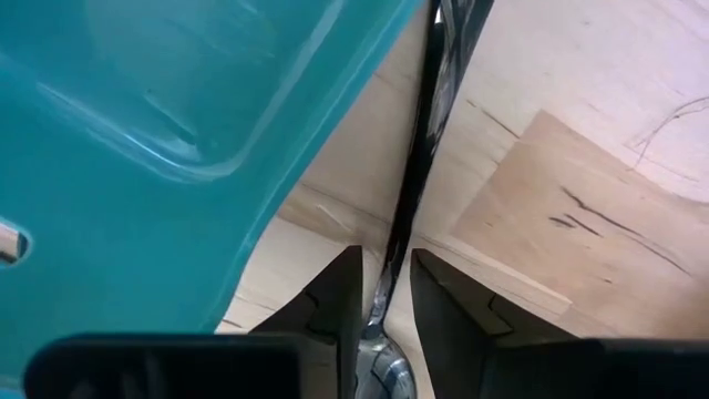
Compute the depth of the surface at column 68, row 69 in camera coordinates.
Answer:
9.1 cm
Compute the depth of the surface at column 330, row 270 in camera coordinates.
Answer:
8.6 cm
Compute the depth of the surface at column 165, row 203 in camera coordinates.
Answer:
10.6 cm
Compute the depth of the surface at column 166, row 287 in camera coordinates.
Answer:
11.6 cm
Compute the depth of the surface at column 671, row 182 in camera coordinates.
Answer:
10.6 cm
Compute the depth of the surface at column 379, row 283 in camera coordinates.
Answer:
12.0 cm
